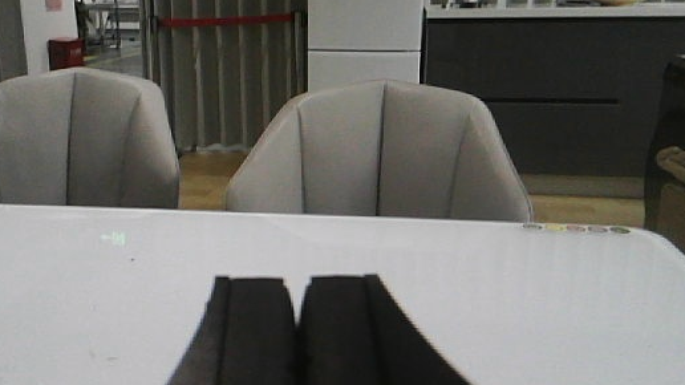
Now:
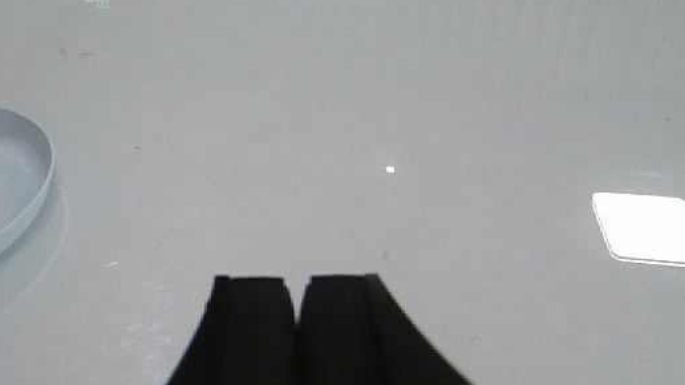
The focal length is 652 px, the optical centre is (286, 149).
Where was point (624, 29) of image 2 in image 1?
[612, 334]
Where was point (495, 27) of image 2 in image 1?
[491, 329]
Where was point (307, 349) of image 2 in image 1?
on the gripper
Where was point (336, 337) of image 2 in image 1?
on the gripper
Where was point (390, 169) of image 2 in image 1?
out of view
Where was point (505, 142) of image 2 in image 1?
out of view
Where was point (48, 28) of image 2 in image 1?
[79, 328]
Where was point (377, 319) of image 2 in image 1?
on the gripper
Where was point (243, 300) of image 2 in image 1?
on the gripper
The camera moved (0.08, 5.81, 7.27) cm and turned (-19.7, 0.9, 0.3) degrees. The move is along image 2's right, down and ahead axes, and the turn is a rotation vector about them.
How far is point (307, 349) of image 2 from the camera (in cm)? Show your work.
In image 1: it moves with the camera, so can't triangulate
Depth by eye ≈ 9.2 cm
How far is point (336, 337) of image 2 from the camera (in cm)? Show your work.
In image 1: it moves with the camera, so can't triangulate
Depth by eye ≈ 9.3 cm
